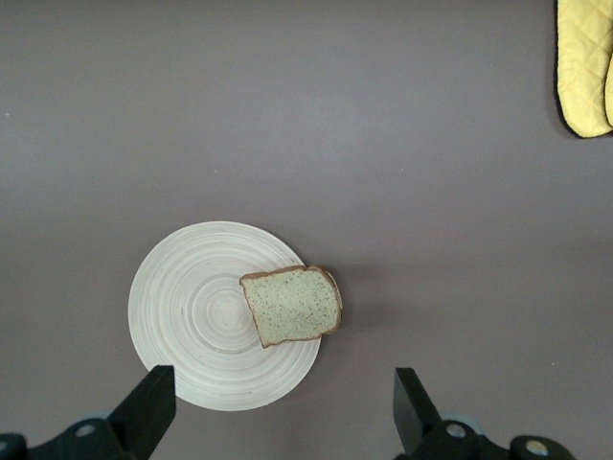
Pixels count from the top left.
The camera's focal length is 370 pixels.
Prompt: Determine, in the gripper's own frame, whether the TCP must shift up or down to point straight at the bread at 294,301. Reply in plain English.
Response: Shift down.

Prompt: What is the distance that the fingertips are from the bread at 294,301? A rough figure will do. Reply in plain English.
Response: It measures 15 inches.

